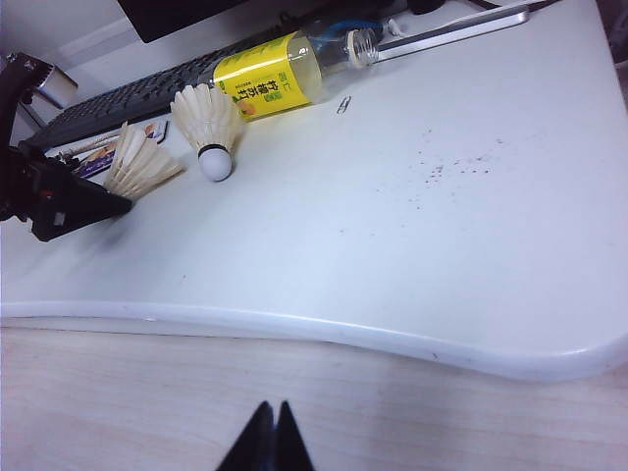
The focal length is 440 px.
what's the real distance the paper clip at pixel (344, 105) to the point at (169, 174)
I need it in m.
0.178 m
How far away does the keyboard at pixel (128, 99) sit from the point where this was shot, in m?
0.625 m
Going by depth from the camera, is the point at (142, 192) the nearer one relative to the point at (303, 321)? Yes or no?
no
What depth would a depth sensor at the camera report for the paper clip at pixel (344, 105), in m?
0.392 m
